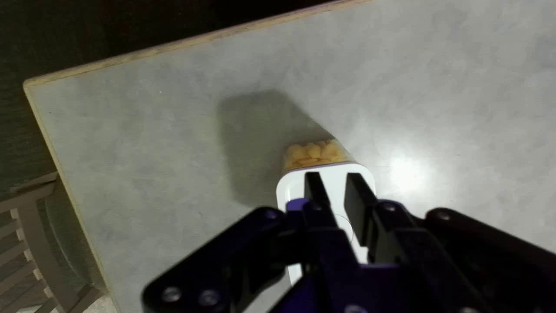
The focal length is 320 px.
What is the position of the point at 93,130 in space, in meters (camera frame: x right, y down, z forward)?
(-0.291, -0.044, 0.499)

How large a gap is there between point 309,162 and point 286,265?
1.004 feet

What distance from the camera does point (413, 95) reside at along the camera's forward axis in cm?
47.2

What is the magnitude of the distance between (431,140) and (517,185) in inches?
6.36

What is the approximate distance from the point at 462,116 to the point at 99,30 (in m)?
1.201

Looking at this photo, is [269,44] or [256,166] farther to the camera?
[256,166]

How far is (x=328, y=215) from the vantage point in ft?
0.399

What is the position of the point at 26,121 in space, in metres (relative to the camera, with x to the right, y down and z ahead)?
(-0.980, -0.144, 1.235)

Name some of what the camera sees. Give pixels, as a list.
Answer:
- button (344, 224)

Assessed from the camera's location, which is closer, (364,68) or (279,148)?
(364,68)

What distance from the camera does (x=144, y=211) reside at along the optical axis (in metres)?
0.535

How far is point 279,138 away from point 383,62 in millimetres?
187

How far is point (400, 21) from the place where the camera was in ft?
1.465

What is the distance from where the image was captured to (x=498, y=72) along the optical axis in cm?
46.1

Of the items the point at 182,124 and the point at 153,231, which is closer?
the point at 182,124

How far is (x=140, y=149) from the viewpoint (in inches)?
19.89

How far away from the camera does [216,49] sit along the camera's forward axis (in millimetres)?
462

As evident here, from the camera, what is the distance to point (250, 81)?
0.472 metres
